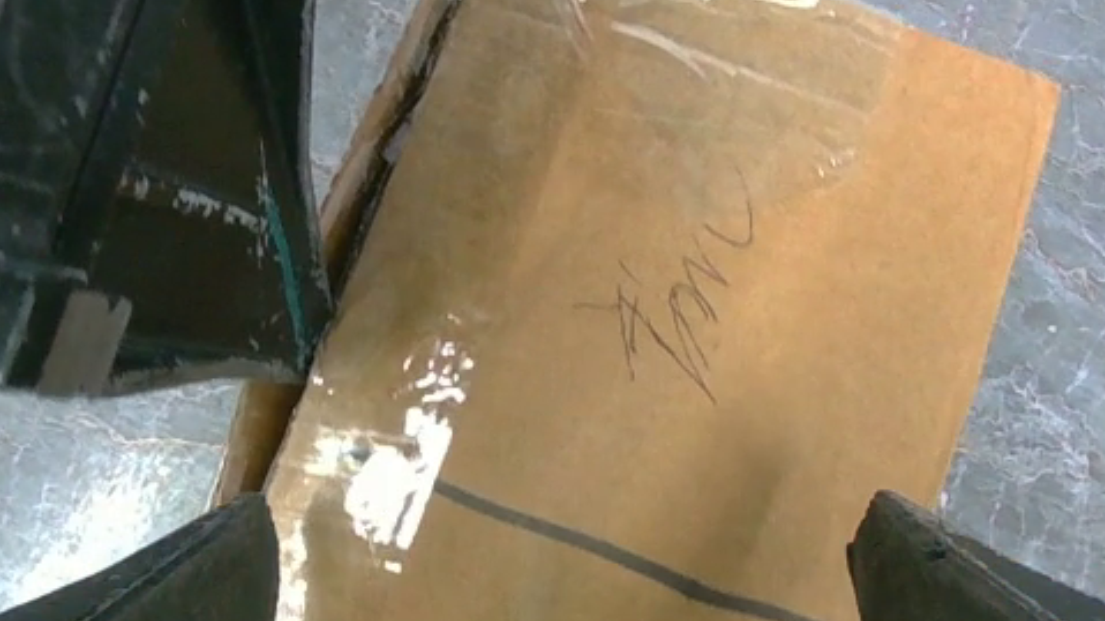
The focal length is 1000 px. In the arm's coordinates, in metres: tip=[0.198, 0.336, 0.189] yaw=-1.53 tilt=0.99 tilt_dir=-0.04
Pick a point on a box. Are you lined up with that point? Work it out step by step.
Box: at (686, 178)
Spot straight below the gripper: (551, 510)
Gap right in the picture ≈ 0.023 m
Gap up in the picture ≈ 0.059 m
Picture right, in the arm's axes = (cos(yaw), sin(yaw)) = (cos(-1.53), sin(-1.53)) = (0.041, -0.999)
Picture up, in the arm's axes = (-sin(yaw), cos(yaw)) = (0.999, 0.041)
Move = gap right × picture right + gap up × picture up = 0.023 × (0.041, -0.999) + 0.059 × (0.999, 0.041) = (0.060, -0.021) m
Goal = tip + move = (0.198, 0.336) + (0.060, -0.021) = (0.258, 0.315) m
Distance to move = √(0.060² + (-0.021)²) = 0.064 m
Lined up (within 0.02 m)? 0.064 ≥ 0.02, so no
